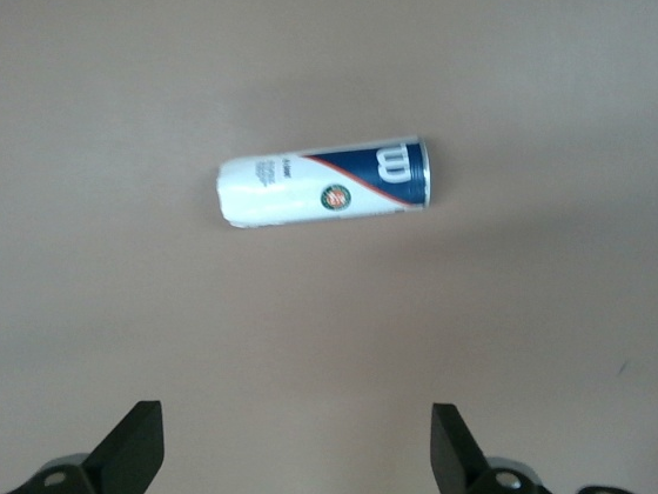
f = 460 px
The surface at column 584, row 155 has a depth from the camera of 19.9 inches.
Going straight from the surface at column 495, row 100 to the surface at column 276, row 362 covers 15.6 inches.
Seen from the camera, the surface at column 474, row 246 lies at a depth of 20.9 inches.
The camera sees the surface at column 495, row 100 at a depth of 19.5 inches.
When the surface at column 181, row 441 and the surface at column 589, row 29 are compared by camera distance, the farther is the surface at column 181, row 441.
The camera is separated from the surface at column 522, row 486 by 4.0 inches.
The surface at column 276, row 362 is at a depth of 22.2 inches.
